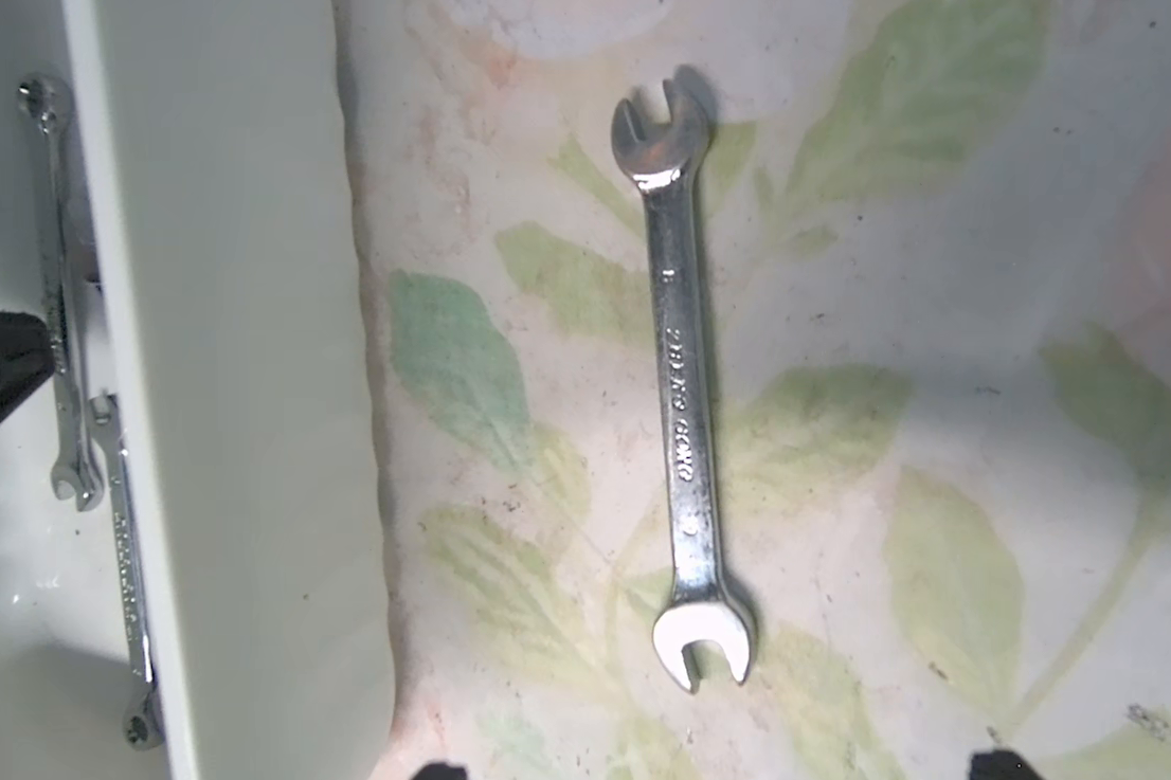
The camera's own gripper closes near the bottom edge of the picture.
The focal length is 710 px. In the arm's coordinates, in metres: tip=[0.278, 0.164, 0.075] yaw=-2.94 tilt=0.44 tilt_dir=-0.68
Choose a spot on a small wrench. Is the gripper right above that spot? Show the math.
Small wrench: at (659, 159)
Where the gripper would land: (782, 579)
Error right in the picture: about -0.027 m
Error up in the picture: about 0.084 m
Picture right, in the arm's axes = (cos(yaw), sin(yaw)) = (cos(-2.94), sin(-2.94)) = (-0.980, -0.200)
Picture up, in the arm's axes = (-sin(yaw), cos(yaw)) = (0.200, -0.980)
Move = error right * picture right + error up * picture up = -0.027 * (-0.980, -0.200) + 0.084 * (0.200, -0.980) = (0.043, -0.077) m
New position = tip + move = (0.278, 0.164) + (0.043, -0.077) = (0.321, 0.087) m
Distance to move = sqrt(0.043^2 + (-0.077)^2) = 0.088 m
Lined up (within 0.02 m)? 0.088 >= 0.02, so no
